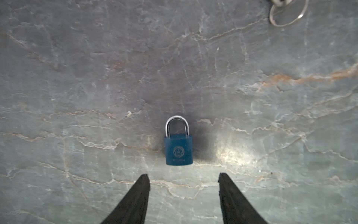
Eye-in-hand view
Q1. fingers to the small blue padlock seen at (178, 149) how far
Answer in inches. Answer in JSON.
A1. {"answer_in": 1.0}

